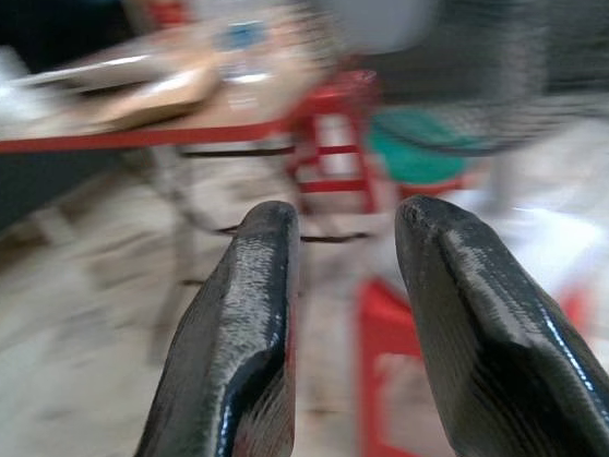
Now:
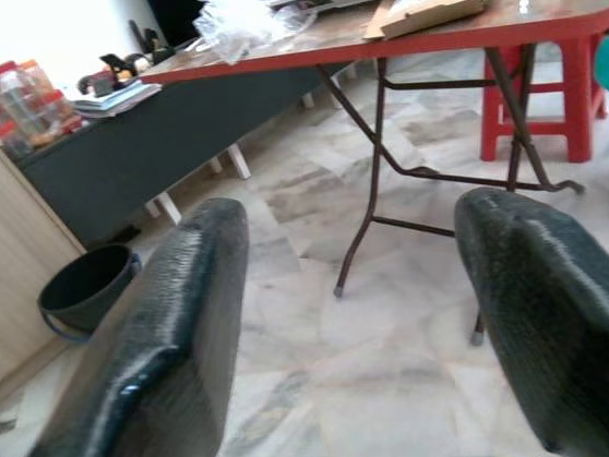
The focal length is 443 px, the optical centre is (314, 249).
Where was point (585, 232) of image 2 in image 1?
on the gripper
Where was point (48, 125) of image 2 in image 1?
out of view
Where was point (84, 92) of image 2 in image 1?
out of view
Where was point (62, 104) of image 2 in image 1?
out of view
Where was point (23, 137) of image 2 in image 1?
out of view
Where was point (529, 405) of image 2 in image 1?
on the gripper
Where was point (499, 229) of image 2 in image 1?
on the gripper
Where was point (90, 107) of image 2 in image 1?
out of view
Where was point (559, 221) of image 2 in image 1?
on the gripper
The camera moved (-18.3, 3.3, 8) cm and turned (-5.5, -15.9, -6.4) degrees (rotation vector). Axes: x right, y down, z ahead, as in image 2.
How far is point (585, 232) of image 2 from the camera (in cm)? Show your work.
In image 1: it moves with the camera, so can't triangulate
Depth by eye ≈ 7.0 cm
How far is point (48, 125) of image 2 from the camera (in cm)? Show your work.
In image 1: out of view, so can't triangulate
Depth by eye ≈ 149.3 cm
